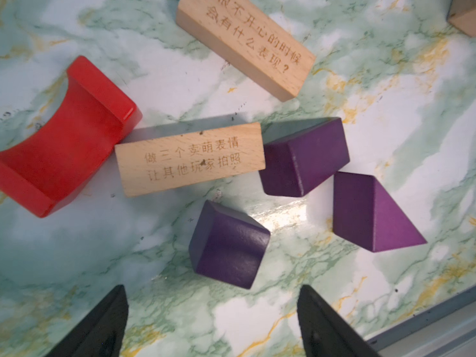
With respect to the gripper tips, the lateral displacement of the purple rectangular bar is 5.2cm right.
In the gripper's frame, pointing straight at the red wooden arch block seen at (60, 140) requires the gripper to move up.
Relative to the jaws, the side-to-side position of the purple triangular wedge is 9.4cm right.
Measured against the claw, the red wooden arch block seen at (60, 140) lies left.
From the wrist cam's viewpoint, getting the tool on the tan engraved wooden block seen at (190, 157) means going up.
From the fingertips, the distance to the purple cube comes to 2.5cm.
